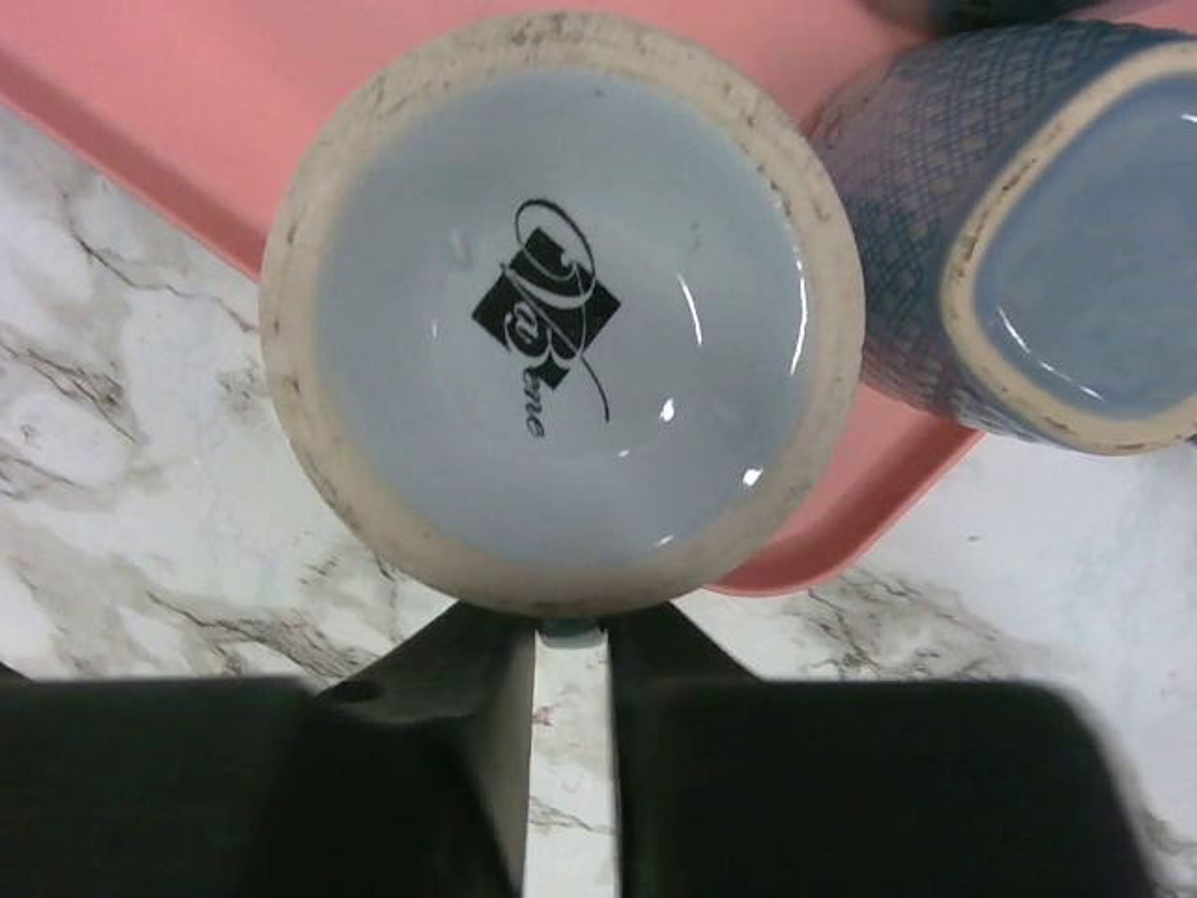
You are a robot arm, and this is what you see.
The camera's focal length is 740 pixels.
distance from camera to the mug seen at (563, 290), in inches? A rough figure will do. 3 in.
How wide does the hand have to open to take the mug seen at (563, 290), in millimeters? 66 mm.
